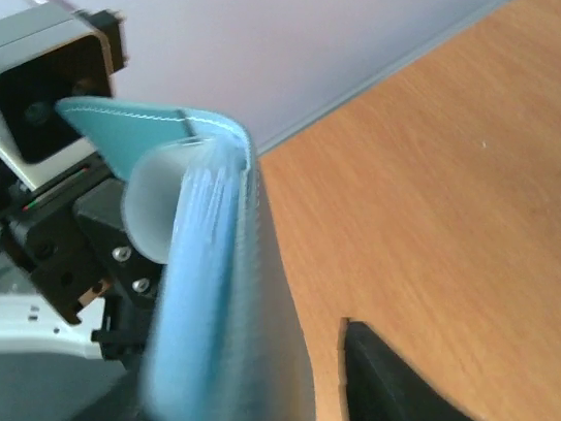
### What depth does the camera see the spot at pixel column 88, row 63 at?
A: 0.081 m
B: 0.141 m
B

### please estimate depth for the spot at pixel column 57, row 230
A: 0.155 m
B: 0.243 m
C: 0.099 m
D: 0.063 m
A

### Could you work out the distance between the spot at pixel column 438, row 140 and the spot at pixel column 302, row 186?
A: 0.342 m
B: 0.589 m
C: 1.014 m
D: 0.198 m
D

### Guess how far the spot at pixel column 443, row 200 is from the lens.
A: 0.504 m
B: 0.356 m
A

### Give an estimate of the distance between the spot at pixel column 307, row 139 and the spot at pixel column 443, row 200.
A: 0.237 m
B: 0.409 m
A

